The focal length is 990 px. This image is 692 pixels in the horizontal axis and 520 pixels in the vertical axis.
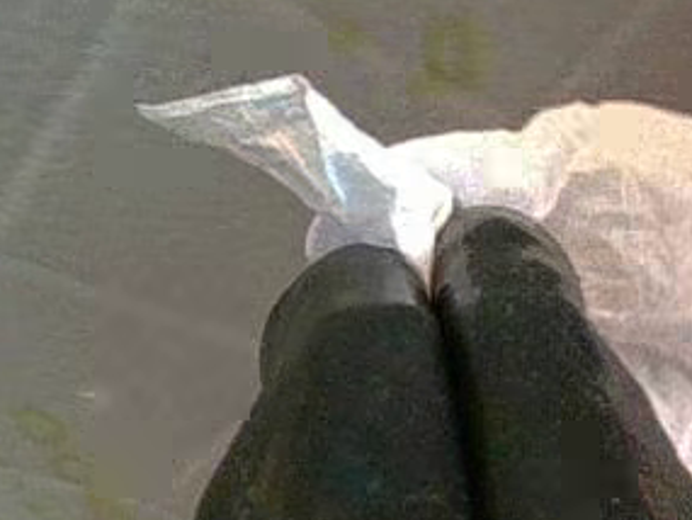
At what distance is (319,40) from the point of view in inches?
8.43

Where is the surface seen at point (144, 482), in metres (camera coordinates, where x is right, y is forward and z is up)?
(-0.068, 0.330, -0.075)

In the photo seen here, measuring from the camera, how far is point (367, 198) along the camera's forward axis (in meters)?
0.10

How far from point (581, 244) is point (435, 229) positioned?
0.03m

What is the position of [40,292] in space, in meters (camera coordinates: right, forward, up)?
(-0.079, 0.260, -0.009)

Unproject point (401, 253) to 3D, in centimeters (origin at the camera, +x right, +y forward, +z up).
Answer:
(0.5, 9.3, 0.0)

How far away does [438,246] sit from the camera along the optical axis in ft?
0.30

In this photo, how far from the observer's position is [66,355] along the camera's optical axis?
0.917 ft

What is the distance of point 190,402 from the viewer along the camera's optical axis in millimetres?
300

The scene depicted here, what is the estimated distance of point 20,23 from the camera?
0.684ft

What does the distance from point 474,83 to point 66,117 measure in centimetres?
9.0

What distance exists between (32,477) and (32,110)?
14.9cm

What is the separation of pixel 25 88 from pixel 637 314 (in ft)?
0.51

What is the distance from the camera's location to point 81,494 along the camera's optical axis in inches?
13.14

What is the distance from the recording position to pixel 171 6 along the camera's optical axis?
0.21m

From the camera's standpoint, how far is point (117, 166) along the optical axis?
234 mm

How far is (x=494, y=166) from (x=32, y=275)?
0.16 m
